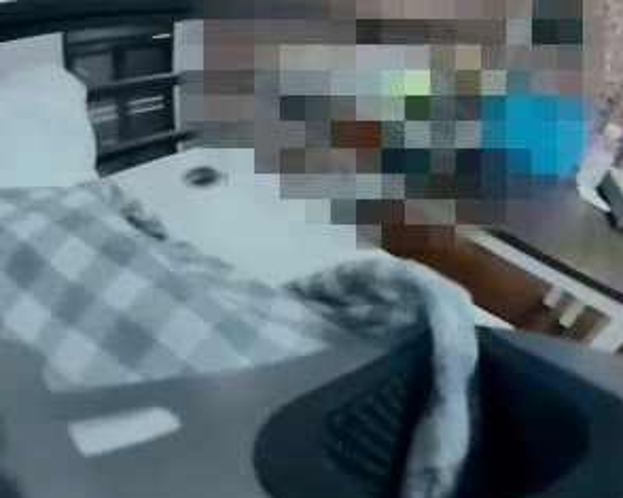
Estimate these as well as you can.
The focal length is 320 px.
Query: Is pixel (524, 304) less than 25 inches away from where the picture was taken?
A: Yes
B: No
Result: B
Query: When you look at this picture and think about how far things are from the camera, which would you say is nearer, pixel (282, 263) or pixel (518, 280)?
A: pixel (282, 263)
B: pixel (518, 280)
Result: A
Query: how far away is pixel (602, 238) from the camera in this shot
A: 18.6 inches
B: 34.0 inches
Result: A
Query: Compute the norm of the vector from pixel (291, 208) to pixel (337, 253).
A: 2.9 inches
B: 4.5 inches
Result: B
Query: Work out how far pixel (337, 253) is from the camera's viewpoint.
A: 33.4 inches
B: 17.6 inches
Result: B
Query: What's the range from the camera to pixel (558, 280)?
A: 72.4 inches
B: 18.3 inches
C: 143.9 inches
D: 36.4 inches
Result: B
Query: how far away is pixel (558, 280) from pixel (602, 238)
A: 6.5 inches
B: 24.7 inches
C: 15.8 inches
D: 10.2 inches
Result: A
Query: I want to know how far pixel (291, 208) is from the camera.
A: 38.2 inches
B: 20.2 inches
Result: B
